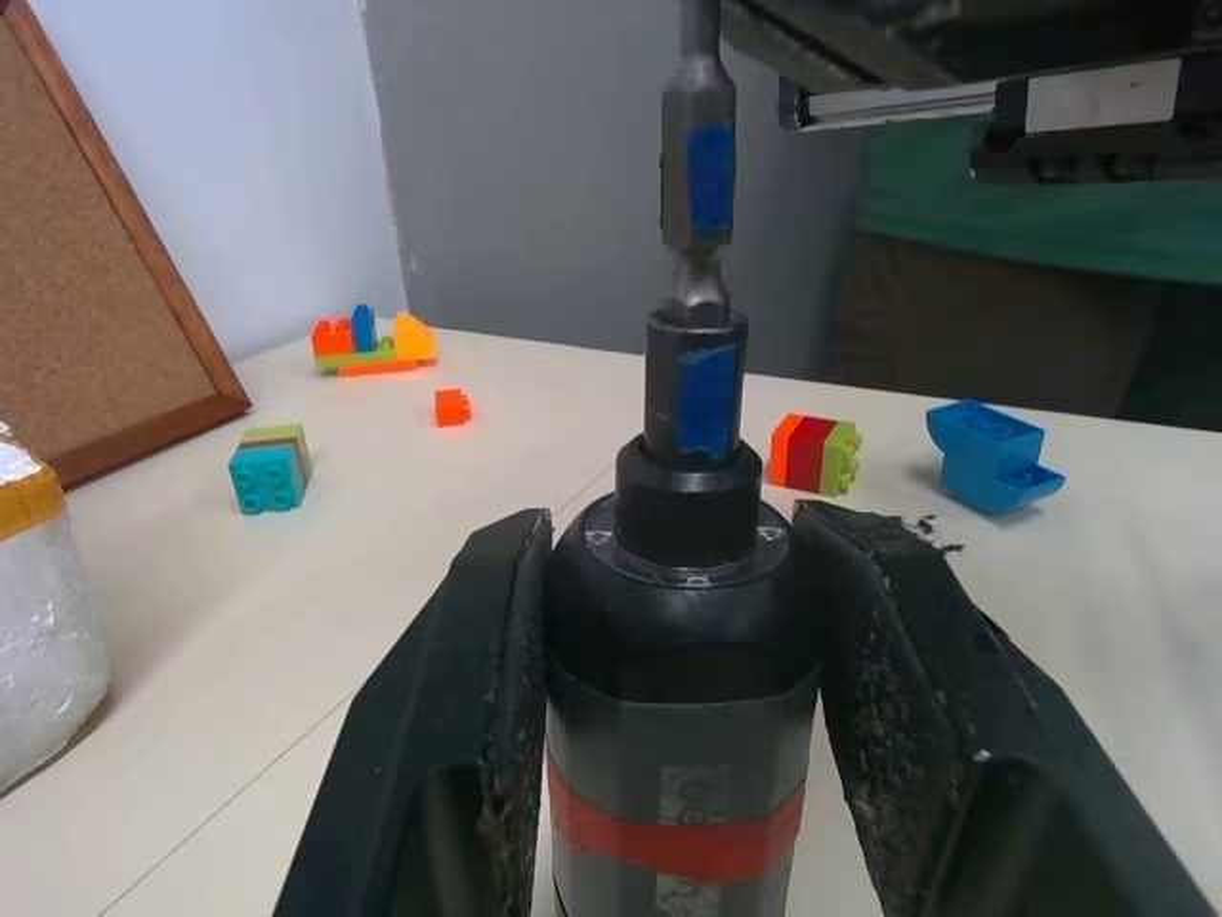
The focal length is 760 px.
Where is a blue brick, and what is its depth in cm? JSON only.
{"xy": [264, 472], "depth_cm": 40.4}
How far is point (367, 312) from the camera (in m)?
0.616
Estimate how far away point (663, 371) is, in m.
0.078
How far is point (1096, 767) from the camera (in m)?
0.061
